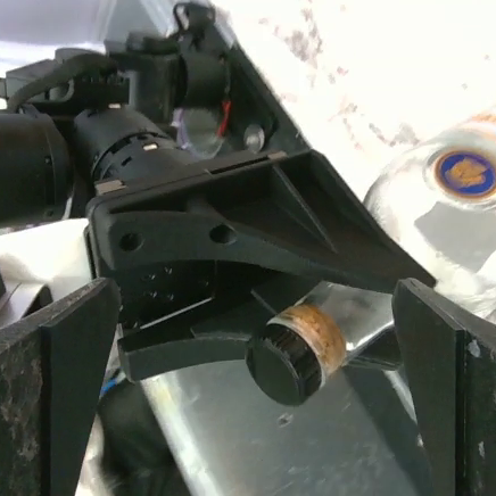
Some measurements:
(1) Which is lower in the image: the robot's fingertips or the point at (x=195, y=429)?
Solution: The point at (x=195, y=429) is lower in the image.
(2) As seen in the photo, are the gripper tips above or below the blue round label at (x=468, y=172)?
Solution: In the photo, the gripper tips are below the blue round label at (x=468, y=172).
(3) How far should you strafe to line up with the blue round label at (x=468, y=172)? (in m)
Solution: 0.091m to the right or so.
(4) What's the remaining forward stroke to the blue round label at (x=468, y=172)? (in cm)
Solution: Around 7.6cm to go.
